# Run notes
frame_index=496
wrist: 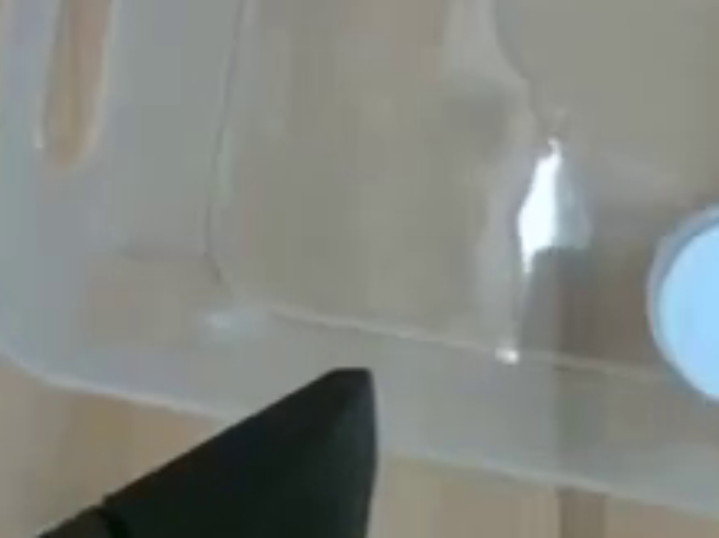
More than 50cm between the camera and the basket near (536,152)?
No.

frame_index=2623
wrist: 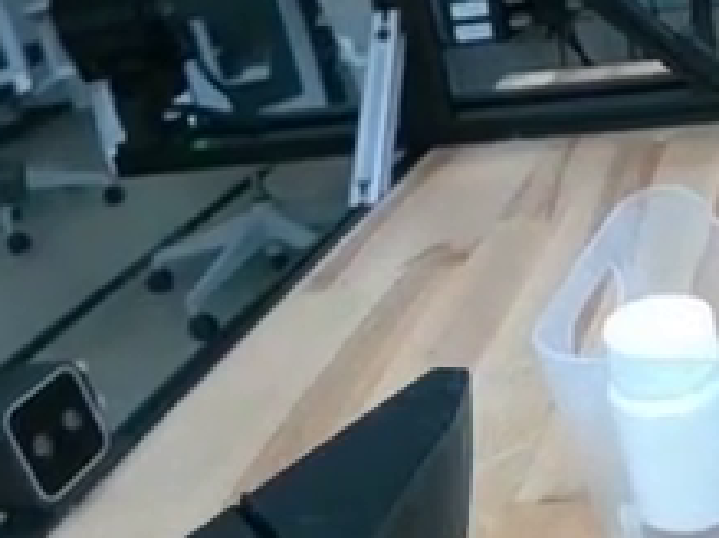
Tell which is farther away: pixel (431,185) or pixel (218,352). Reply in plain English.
Between pixel (431,185) and pixel (218,352), the object deeper in the scene is pixel (431,185).

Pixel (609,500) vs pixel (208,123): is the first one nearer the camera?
Yes.

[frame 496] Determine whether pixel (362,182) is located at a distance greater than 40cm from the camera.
No.

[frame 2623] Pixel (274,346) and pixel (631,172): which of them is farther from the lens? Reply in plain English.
Of pixel (274,346) and pixel (631,172), the more distant from the viewpoint is pixel (631,172).

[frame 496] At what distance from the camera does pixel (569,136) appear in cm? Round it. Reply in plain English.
The range from the camera to pixel (569,136) is 27cm.

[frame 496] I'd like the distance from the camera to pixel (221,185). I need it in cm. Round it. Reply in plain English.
Along the camera's viewing axis, pixel (221,185) is 30cm out.

